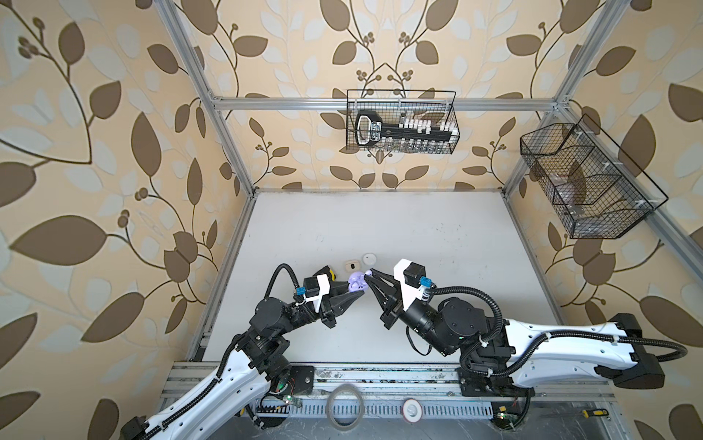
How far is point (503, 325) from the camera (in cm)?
47.7
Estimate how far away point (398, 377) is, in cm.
76.1
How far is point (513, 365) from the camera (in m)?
0.454
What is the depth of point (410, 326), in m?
0.488
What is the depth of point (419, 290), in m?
0.455
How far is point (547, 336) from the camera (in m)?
0.441
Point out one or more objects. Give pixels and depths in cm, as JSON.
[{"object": "aluminium base rail", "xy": [351, 392], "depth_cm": 69.7}, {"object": "grey tape roll", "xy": [330, 400], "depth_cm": 68.6}, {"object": "yellow handled screwdriver", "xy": [587, 414], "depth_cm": 69.5}]
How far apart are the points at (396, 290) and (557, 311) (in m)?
0.750
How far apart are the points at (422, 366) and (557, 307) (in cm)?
53.9
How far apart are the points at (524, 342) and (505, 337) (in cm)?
2.9
